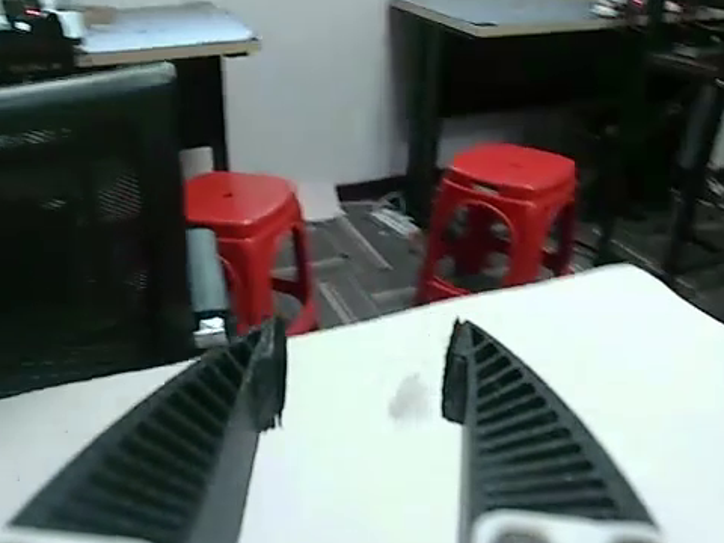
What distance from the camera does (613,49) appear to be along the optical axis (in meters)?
2.317

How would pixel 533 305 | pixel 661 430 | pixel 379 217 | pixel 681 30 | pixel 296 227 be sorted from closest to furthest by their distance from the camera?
pixel 661 430, pixel 533 305, pixel 296 227, pixel 681 30, pixel 379 217

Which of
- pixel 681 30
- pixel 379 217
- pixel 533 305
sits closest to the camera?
pixel 533 305

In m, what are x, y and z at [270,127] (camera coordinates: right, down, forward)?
(-0.306, -0.483, 2.251)

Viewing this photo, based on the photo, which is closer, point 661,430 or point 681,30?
point 661,430

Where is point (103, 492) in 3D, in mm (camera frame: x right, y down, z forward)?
(-32, 28, 86)

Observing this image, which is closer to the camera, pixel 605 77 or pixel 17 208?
pixel 17 208

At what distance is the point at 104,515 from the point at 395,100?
2.400m

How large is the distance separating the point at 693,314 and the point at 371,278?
1.517 m

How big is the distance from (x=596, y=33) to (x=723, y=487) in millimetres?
2176

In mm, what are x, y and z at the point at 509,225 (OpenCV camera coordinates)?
(342, -107, 1585)

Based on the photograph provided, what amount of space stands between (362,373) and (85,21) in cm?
157.9

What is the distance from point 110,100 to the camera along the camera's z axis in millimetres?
431

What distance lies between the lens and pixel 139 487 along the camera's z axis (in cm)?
8.9

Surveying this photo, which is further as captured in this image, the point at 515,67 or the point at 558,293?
the point at 515,67

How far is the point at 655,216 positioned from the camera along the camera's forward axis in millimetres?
2362

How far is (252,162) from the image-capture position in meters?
2.280

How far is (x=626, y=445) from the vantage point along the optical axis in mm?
406

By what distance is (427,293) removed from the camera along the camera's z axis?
168.9 centimetres

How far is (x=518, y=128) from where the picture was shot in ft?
7.898

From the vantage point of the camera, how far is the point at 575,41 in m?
2.262

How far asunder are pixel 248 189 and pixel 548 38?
125.1 cm

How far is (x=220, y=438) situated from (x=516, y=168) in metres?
1.637
